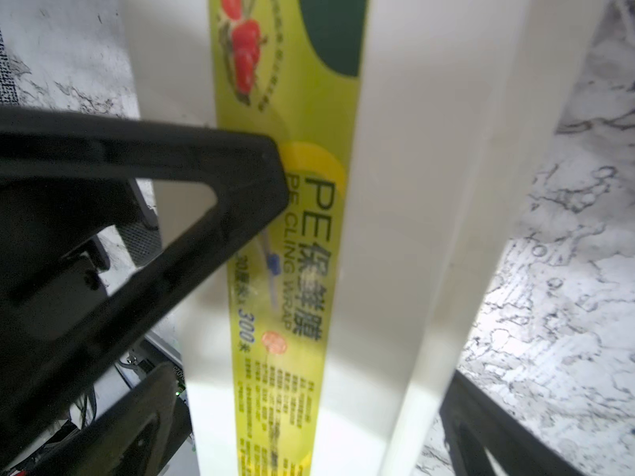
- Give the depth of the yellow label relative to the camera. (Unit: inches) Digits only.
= 2.2
